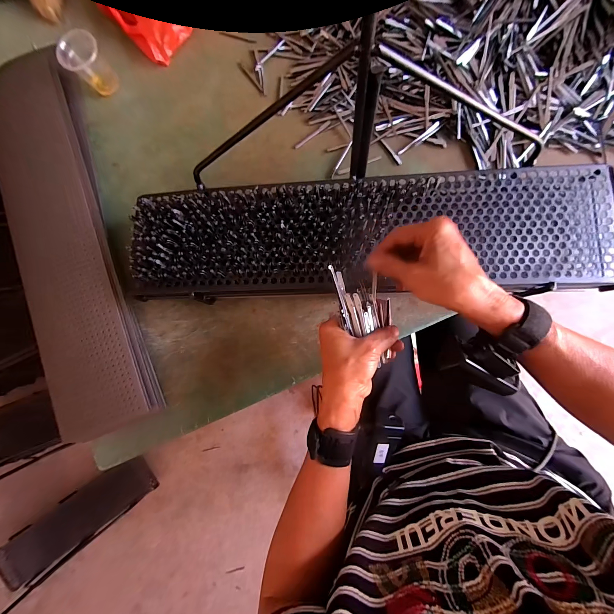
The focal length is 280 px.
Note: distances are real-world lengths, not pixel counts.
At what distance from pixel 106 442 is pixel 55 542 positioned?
949mm

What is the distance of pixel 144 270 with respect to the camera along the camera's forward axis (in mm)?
376

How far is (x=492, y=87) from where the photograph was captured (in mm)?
395

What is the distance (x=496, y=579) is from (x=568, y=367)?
0.556 ft

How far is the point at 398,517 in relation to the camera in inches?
10.95

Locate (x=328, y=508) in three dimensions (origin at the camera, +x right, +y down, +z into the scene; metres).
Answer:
(0.021, 0.197, 0.279)

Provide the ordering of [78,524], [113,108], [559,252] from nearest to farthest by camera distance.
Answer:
1. [559,252]
2. [113,108]
3. [78,524]

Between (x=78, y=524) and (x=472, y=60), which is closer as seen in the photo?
(x=472, y=60)

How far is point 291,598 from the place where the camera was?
259 mm

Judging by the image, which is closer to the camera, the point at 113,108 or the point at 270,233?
the point at 270,233

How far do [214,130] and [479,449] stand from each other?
0.62 metres

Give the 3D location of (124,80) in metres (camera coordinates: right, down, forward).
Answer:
(-0.331, -0.410, 0.517)

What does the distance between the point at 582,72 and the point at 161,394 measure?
0.73 meters

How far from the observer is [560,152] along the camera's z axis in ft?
1.33

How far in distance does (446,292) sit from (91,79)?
66.8 centimetres

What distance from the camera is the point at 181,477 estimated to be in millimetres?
994

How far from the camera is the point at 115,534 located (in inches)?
37.55

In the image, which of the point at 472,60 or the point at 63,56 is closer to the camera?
the point at 472,60

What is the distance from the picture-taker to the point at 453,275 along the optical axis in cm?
24.2

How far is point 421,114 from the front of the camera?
1.389 feet

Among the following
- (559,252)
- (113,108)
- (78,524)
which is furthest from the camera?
(78,524)

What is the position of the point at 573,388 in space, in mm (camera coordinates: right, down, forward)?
(235, 72, 251)

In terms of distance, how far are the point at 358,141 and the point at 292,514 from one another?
0.40 meters
